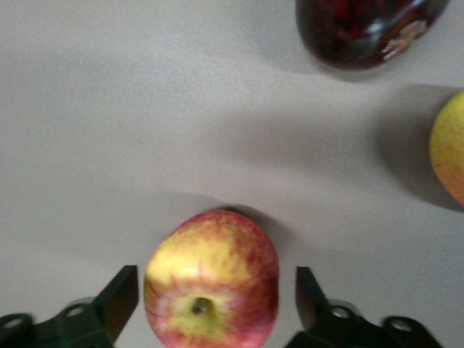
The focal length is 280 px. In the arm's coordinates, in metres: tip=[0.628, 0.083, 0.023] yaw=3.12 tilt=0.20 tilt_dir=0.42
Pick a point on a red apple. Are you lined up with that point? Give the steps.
Red apple: at (212, 275)
Where the gripper would land: (216, 283)
Gap right in the image ≈ 0.007 m
Gap up in the image ≈ 0.025 m
Image right, in the arm's axes = (cos(yaw), sin(yaw)) = (cos(3.12), sin(3.12)) = (-1.000, 0.022)
Image up, in the arm's axes = (-sin(yaw), cos(yaw)) = (-0.022, -1.000)
Move = gap right × image right + gap up × image up = 0.007 × (-1.000, 0.022) + 0.025 × (-0.022, -1.000) = (-0.008, -0.025) m
Target = tip + move = (0.628, 0.083) + (-0.008, -0.025) = (0.620, 0.058) m
Length of the move = √((-0.008)² + (-0.025)²) = 0.026 m
Lined up (within 0.02 m)? 0.026 ≥ 0.02, so no
